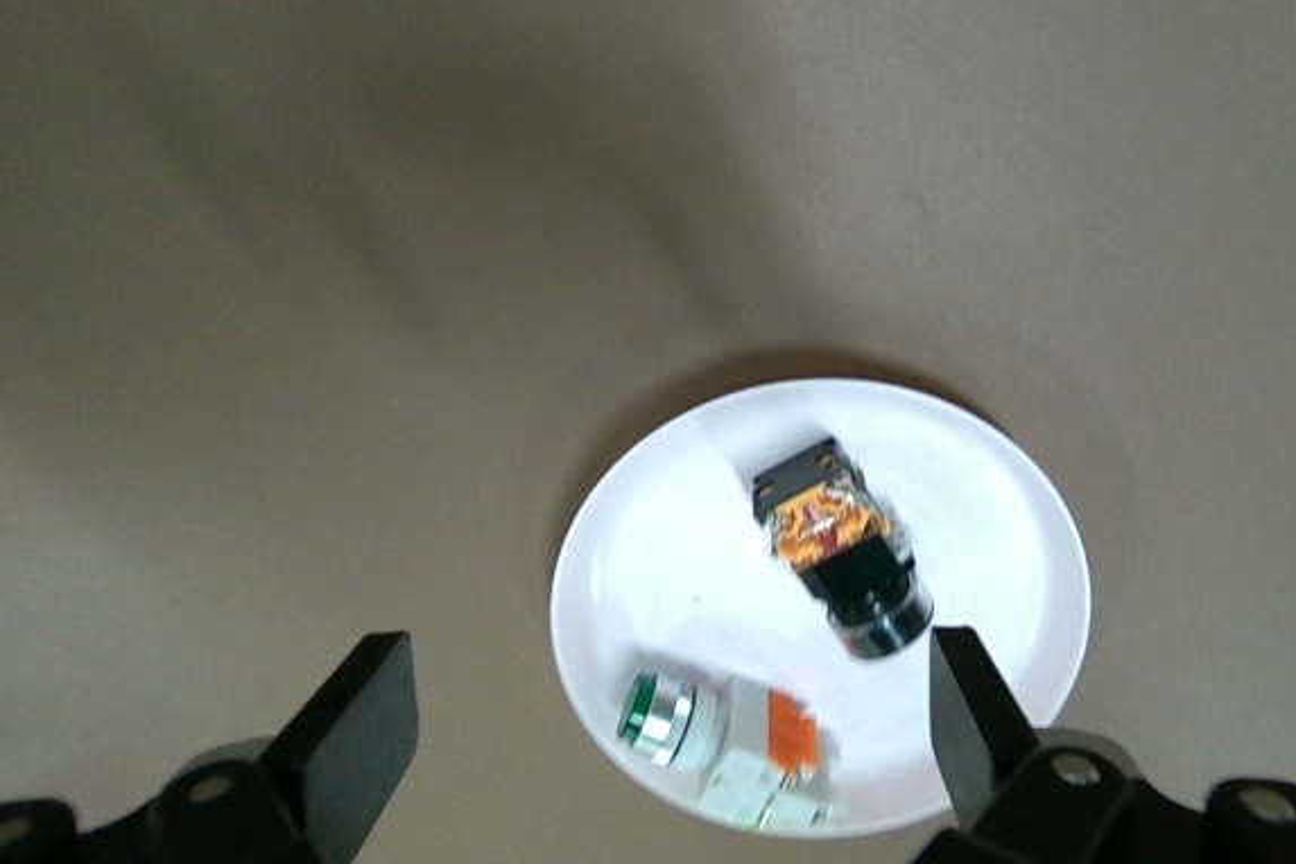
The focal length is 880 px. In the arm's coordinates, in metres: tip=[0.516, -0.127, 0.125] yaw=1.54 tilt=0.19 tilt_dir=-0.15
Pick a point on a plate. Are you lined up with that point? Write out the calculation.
Plate: pixel (659, 489)
Where the gripper would land: (702, 380)
Offset right in the picture ≈ -0.015 m
Offset up in the picture ≈ -0.036 m
Picture right, in the arm's axes = (cos(yaw), sin(yaw)) = (cos(1.54), sin(1.54)) = (0.031, 1.000)
Picture up, in the arm's axes = (-sin(yaw), cos(yaw)) = (-1.000, 0.031)
Move = offset right × picture right + offset up × picture up = -0.015 × (0.031, 1.000) + (-0.036) × (-1.000, 0.031) = (0.036, -0.016) m
Goal = tip + move = (0.516, -0.127) + (0.036, -0.016) = (0.552, -0.143) m
Length of the move = √(0.036² + (-0.016)²) = 0.039 m
Lined up (within 0.02 m)? 0.039 ≥ 0.02, so no
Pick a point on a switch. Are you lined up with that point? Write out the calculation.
Switch: pixel (837, 543)
Where the gripper would land: (702, 380)
Offset right in the picture ≈ 0.043 m
Offset up in the picture ≈ -0.043 m
Picture right, in the arm's axes = (cos(yaw), sin(yaw)) = (cos(1.54), sin(1.54)) = (0.031, 1.000)
Picture up, in the arm's axes = (-sin(yaw), cos(yaw)) = (-1.000, 0.031)
Move = offset right × picture right + offset up × picture up = 0.043 × (0.031, 1.000) + (-0.043) × (-1.000, 0.031) = (0.044, 0.042) m
Goal = tip + move = (0.516, -0.127) + (0.044, 0.042) = (0.560, -0.085) m
Length of the move = √(0.044² + 0.042²) = 0.061 m
Lined up (within 0.02 m)? 0.061 ≥ 0.02, so no
